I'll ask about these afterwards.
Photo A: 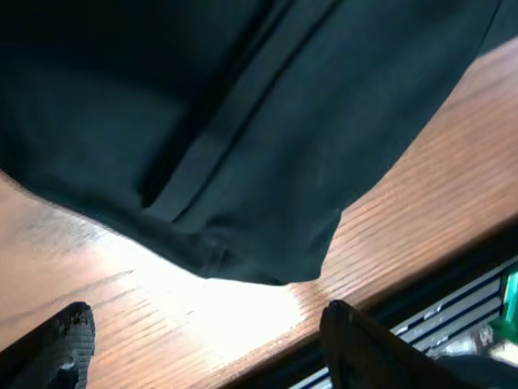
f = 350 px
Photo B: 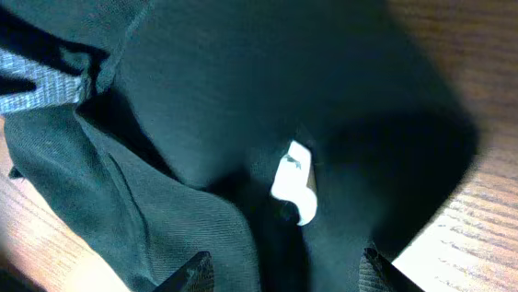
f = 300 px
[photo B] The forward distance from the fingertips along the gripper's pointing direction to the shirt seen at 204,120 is 7.3 cm.
